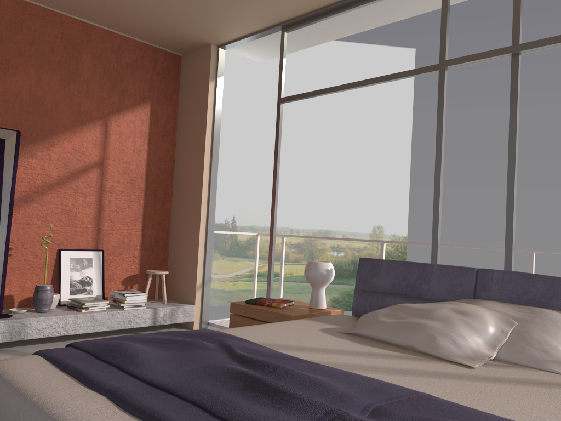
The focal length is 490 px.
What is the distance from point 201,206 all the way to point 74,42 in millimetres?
2093

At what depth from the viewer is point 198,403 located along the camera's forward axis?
142cm

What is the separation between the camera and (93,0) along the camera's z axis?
4.52 meters

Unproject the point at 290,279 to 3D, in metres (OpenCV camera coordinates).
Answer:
(0.47, 3.17, 22.38)

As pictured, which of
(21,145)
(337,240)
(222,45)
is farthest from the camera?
(337,240)

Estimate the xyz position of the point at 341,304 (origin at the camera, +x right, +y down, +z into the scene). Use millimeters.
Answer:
(2839, 4367, 22579)

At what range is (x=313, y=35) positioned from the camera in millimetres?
5044

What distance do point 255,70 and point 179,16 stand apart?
726 inches

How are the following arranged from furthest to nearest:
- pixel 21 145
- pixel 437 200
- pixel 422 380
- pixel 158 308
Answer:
pixel 158 308 > pixel 21 145 > pixel 437 200 > pixel 422 380

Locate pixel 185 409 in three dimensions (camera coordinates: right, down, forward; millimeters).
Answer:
(-269, 566, 1381)

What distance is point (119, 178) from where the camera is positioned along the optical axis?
17.2 ft

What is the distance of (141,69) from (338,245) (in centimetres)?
1807

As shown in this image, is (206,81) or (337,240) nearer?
(206,81)

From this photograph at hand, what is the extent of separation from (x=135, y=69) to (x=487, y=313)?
14.7 ft

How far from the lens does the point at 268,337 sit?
2.45 m

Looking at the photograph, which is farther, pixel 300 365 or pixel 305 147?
pixel 305 147

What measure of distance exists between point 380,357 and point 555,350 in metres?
0.78

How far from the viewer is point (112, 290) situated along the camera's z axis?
5197 mm

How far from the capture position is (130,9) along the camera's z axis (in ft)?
15.3

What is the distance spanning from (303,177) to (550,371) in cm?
2068

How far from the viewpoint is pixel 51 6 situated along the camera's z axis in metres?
4.69

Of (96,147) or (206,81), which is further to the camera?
(206,81)

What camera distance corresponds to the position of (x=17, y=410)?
146 centimetres
